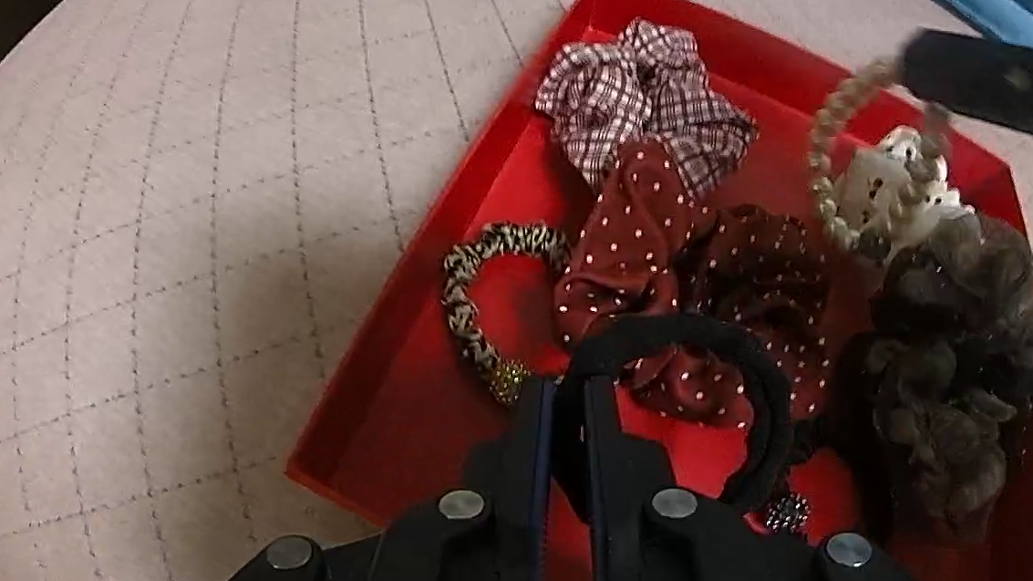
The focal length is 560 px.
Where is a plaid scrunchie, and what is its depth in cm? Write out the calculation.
Location: (647, 94)
Edge pixels: (590, 43), (699, 194)
Apparent span = sqrt((699 - 590)^2 + (194 - 43)^2) = 186 px
Actual span ≈ 7.0 cm
Distance = focal length * actual span / apparent span = 560 * 7.0 / 186 = 21.1 cm
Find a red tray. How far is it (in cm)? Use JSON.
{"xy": [428, 313], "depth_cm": 16.7}
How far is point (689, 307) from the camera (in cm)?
15.7
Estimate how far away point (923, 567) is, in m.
0.143
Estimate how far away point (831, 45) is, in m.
0.306
